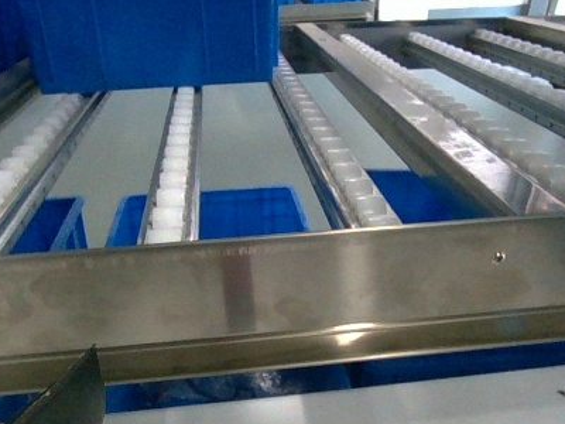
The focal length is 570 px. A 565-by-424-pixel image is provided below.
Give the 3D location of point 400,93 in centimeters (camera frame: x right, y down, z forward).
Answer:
(12.7, -12.6, 63.0)

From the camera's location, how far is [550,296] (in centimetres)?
35.3

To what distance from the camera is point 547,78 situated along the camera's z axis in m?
0.978

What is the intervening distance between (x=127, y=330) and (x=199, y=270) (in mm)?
57

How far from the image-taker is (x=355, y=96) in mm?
717

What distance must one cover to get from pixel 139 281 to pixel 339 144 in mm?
298

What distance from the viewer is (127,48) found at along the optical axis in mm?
749

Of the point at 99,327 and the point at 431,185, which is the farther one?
the point at 431,185

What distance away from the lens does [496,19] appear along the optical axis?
129.3cm

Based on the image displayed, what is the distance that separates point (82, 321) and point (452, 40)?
1.151 meters

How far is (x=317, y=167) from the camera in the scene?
20.89 inches

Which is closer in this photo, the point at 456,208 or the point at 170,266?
the point at 170,266

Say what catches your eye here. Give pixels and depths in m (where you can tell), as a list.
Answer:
- roller shelf [171,178]: 0.477 m
- blue bin [144,9]

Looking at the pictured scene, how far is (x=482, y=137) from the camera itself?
58.5 centimetres

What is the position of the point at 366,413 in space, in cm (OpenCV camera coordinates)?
(6.3, 15.1, 41.7)

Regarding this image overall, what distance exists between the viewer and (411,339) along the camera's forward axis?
35.2cm

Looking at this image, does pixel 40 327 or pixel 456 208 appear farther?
pixel 456 208

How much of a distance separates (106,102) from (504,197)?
0.592 metres
